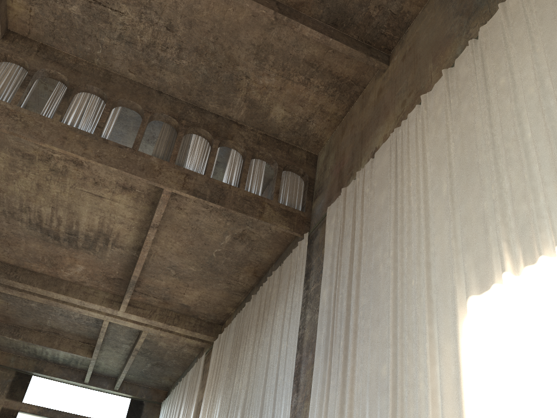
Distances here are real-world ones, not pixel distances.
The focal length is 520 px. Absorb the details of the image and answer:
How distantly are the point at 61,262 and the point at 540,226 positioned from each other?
14.5 metres

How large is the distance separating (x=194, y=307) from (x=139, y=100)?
299 inches

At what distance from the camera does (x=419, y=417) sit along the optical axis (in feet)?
19.3

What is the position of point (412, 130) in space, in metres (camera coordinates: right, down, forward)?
(2.25, -1.29, 8.96)

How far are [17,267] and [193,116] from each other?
8357 mm

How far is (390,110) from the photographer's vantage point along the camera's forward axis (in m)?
10.7

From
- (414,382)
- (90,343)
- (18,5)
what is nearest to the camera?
(414,382)

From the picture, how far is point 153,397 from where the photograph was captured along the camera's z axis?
24.9 meters

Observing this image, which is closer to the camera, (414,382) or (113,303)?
(414,382)

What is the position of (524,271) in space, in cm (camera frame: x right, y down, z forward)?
(252, 63, 528)

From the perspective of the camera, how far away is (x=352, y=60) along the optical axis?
12.1m

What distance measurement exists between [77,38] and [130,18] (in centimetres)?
150

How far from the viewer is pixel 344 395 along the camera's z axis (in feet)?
25.9

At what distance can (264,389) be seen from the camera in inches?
446

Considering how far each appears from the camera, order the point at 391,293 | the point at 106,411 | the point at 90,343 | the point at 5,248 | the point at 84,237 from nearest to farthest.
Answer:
the point at 391,293 < the point at 84,237 < the point at 5,248 < the point at 90,343 < the point at 106,411

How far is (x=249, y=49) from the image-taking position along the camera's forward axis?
12.2 metres

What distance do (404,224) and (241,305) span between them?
9653mm

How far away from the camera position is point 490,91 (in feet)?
23.6

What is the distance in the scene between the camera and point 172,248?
14837 millimetres

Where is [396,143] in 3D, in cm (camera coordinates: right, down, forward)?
(207, -113, 937)

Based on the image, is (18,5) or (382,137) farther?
(18,5)

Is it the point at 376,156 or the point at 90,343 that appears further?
the point at 90,343

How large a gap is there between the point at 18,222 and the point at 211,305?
6.37 metres
